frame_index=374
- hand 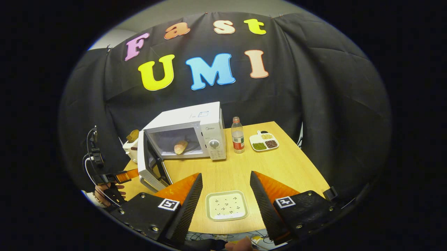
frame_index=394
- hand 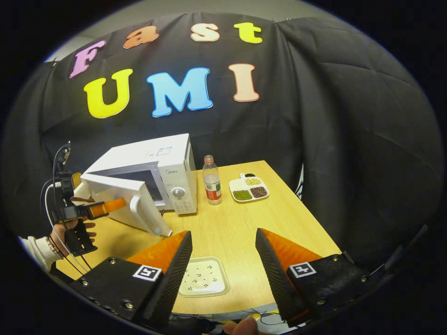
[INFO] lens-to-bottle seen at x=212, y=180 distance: 20.0 inches
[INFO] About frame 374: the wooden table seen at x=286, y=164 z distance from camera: 17.2 inches
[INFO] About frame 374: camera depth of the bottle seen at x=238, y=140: 21.0 inches
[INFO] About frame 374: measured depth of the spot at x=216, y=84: 28.8 inches
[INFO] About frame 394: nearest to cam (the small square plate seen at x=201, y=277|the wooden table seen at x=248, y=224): the small square plate
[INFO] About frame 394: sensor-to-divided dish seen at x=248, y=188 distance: 24.0 inches
